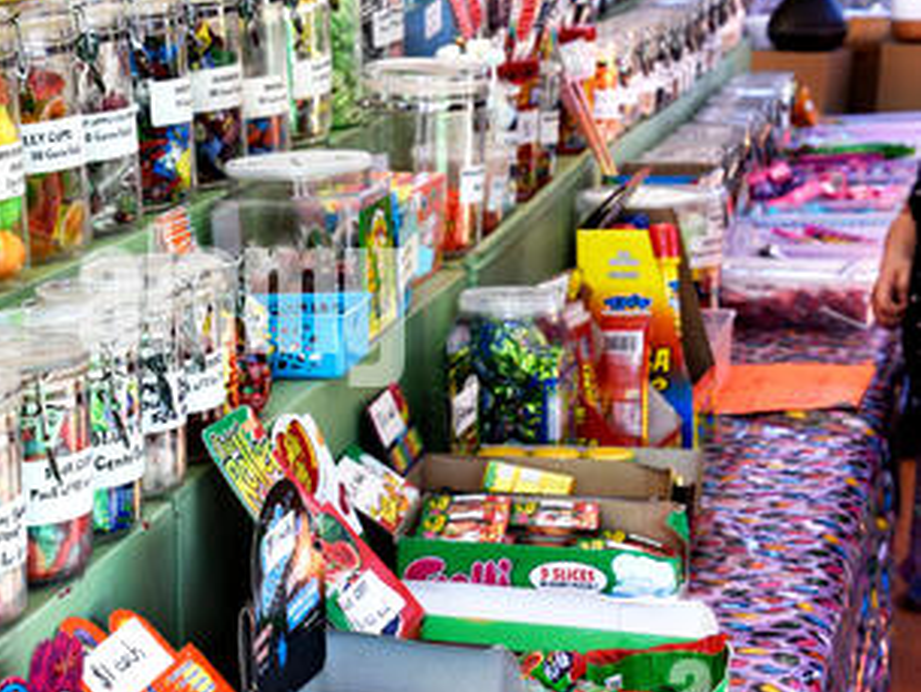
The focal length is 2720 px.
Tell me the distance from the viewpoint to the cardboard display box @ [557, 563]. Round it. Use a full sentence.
In this image, the depth of the cardboard display box @ [557, 563] is roughly 2.2 metres.
